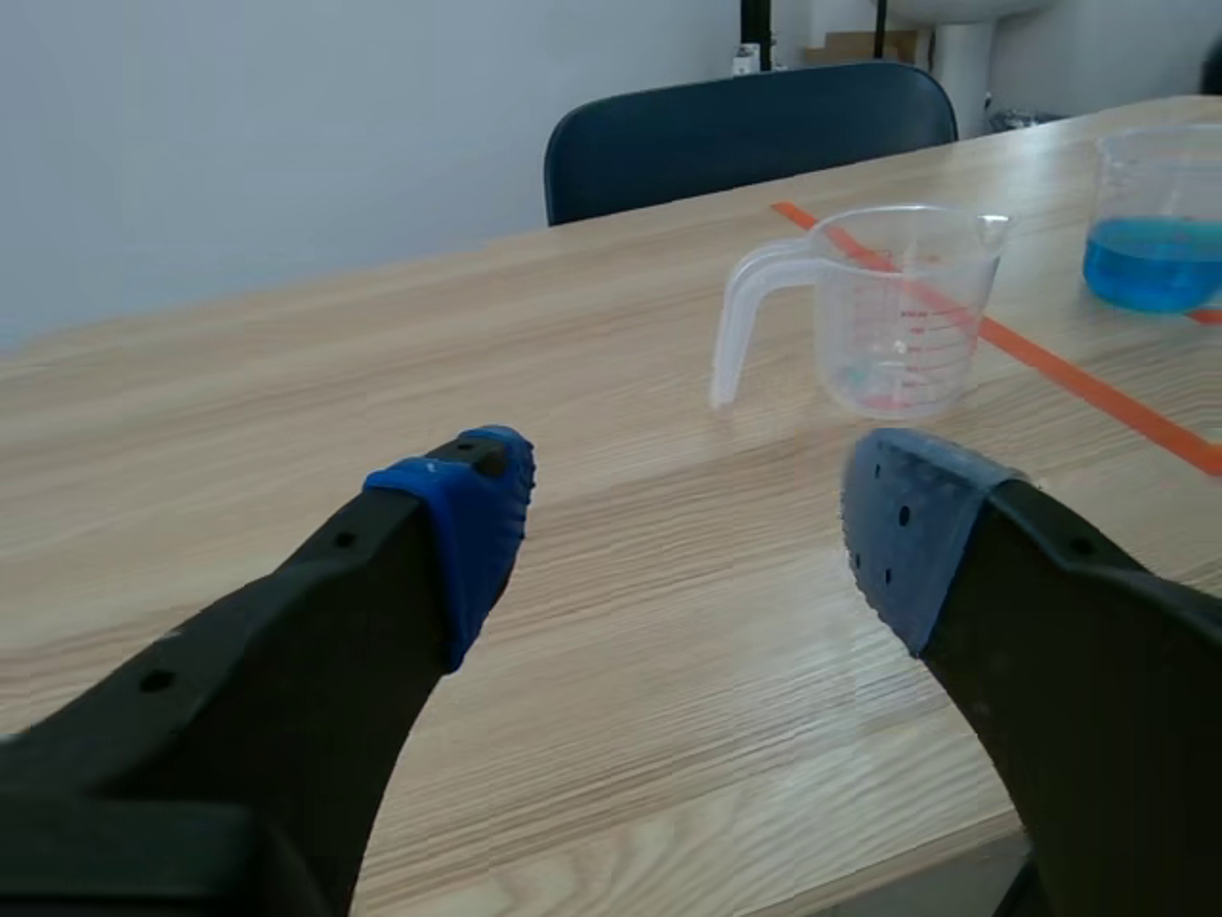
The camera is 224 mm above the tabletop.
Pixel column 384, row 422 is 0 mm above the tabletop.
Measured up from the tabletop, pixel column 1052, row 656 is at 149 mm.
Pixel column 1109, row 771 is 145 mm above the tabletop.
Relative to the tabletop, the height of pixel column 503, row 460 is 155 mm.
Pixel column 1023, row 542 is 157 mm above the tabletop.
